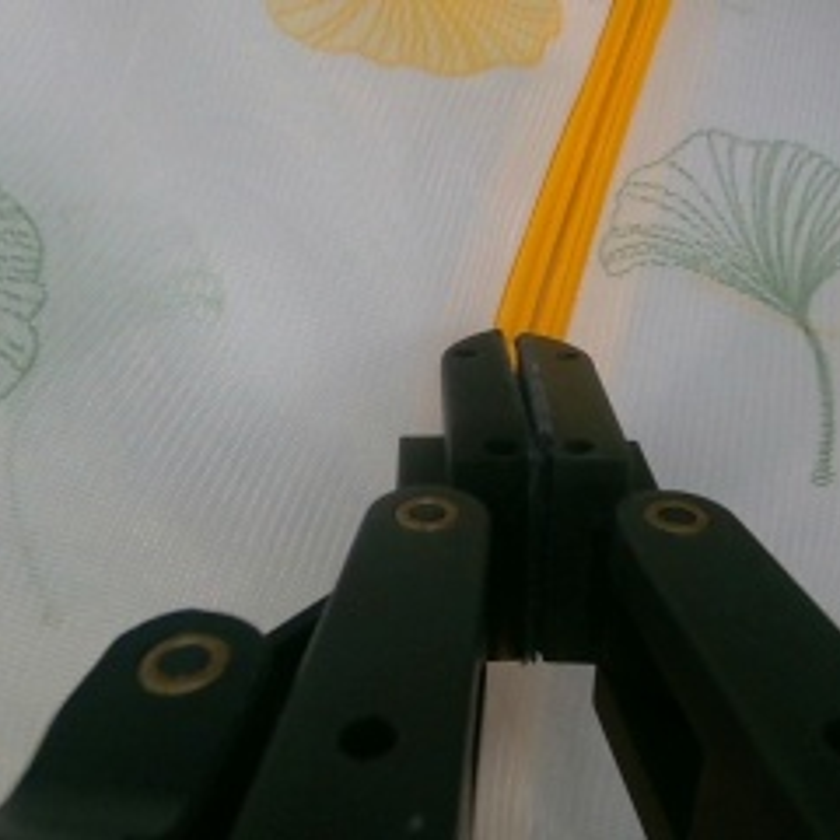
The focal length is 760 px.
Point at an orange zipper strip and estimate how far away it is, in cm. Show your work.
Position in the image: (582, 194)
Edge pixels: (555, 157), (615, 177)
Span in pixels = √((615 − 555)² + (177 − 157)²) = 63 px
Real span ≈ 1.0 cm
Depth = focal length × real span ÷ span in pixels = 760 × 1.0 ÷ 63 = 12.1 cm
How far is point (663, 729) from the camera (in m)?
0.064
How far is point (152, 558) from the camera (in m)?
0.103
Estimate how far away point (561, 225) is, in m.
0.122
